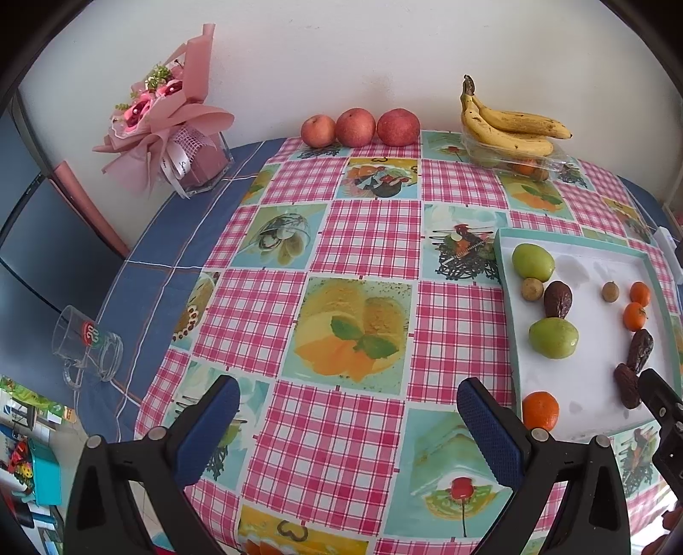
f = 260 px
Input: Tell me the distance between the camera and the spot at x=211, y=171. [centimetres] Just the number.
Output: 45.1
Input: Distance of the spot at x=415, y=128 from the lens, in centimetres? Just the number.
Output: 37.9
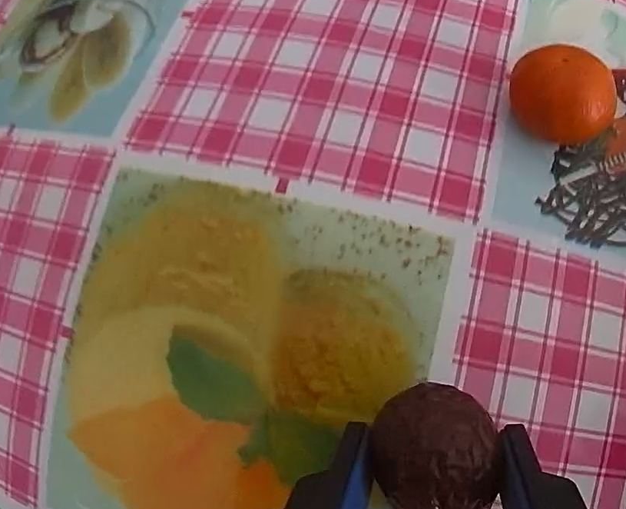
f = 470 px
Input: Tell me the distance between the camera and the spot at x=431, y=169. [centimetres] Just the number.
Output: 14.5
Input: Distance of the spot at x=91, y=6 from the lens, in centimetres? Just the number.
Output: 17.8
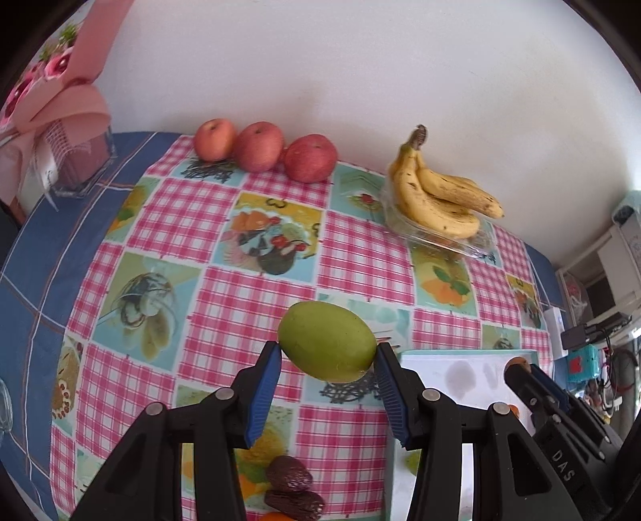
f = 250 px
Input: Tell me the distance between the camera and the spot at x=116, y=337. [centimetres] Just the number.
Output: 18.8
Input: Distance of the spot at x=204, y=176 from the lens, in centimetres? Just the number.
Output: 30.5
